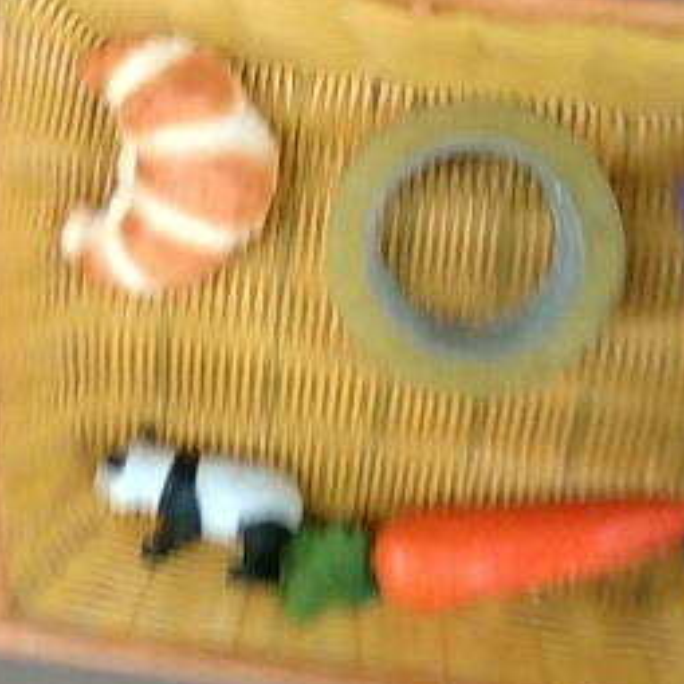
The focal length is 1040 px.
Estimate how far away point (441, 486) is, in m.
0.462
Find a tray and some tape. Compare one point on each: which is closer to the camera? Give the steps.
Tray: at (543, 1), depth ≈ 34.9 cm
Tape: at (476, 344), depth ≈ 41.1 cm
Comparison: 34.9 < 41.1
Closer to the camera: tray
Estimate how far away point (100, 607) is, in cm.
44.7
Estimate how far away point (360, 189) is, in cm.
38.1
